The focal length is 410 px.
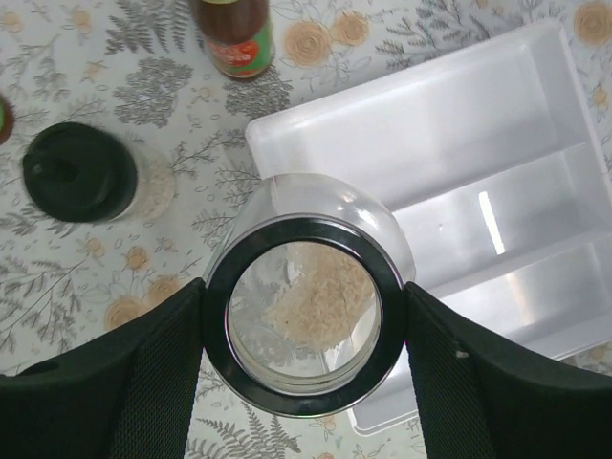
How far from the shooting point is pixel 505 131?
36.4 centimetres

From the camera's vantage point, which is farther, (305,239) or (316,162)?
(316,162)

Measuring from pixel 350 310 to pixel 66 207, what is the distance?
19.5 centimetres

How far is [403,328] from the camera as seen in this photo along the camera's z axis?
13.3 centimetres

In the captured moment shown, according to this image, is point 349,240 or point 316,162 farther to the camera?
point 316,162

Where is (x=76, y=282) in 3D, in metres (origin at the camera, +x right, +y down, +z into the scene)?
(-0.200, 0.046, 0.360)

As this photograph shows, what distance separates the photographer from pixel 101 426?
0.066m

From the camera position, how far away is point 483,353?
8.1 centimetres

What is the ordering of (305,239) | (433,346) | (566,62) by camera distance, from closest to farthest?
1. (433,346)
2. (305,239)
3. (566,62)

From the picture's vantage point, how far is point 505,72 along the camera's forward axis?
36.2 cm

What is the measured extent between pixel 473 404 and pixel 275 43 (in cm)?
34.6

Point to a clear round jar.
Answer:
(303, 316)

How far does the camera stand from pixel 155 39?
0.354 m

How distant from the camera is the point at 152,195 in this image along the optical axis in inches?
12.40

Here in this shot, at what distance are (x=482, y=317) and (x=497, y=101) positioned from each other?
195 mm

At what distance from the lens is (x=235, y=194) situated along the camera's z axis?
1.184 ft

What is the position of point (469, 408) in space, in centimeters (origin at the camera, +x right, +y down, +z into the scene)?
(3.2, 3.5, 8.0)

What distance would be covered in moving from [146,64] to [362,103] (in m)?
0.189
